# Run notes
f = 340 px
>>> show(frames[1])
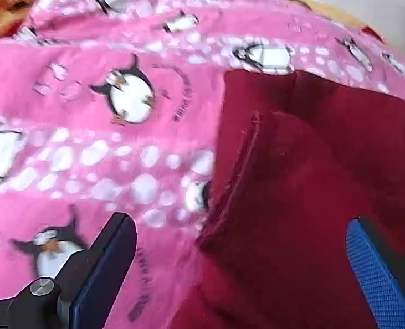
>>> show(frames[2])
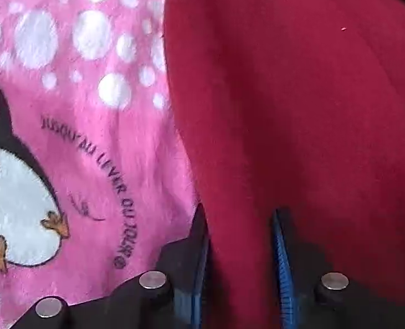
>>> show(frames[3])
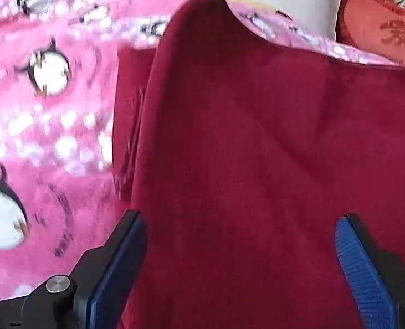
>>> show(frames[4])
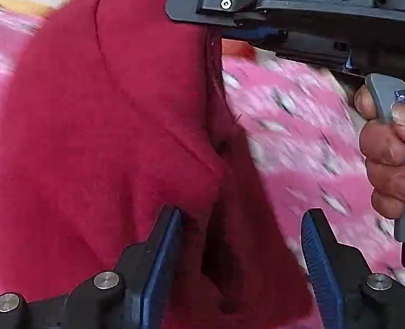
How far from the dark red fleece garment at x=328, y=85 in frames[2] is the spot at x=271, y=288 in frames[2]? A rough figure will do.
Roughly 104 millimeters in a straight line.
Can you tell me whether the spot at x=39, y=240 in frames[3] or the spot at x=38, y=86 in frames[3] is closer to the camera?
The spot at x=39, y=240 in frames[3], it seems.
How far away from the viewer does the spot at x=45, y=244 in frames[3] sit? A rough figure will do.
Depth: 154 millimeters.
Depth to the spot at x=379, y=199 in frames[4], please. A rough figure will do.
The camera is 154 millimeters from the spot at x=379, y=199 in frames[4].
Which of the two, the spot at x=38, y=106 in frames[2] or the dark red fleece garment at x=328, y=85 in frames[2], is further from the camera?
the dark red fleece garment at x=328, y=85 in frames[2]
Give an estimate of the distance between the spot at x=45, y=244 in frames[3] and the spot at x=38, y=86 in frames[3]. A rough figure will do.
Looks like 132 millimeters.
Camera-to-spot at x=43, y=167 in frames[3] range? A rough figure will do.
The depth is 191 millimeters.
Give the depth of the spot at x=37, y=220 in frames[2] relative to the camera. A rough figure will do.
Around 95 millimeters.
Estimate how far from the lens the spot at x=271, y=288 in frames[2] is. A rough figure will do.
Looks like 101 millimeters.
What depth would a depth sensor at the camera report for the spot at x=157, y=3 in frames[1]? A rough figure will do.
Close to 372 millimeters.
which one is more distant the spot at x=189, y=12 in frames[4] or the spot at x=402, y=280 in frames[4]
That would be the spot at x=402, y=280 in frames[4].
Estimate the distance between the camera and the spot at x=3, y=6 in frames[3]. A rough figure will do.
Depth: 343 millimeters.
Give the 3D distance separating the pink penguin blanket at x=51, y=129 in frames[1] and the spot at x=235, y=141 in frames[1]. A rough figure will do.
It comes to 141 millimeters.
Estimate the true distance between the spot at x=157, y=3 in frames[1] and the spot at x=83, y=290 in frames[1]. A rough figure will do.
369 millimeters or so.
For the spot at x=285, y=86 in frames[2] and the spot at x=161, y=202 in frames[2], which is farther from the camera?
The spot at x=285, y=86 in frames[2], it's more distant.
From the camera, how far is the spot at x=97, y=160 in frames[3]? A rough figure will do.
Approximately 212 millimeters.
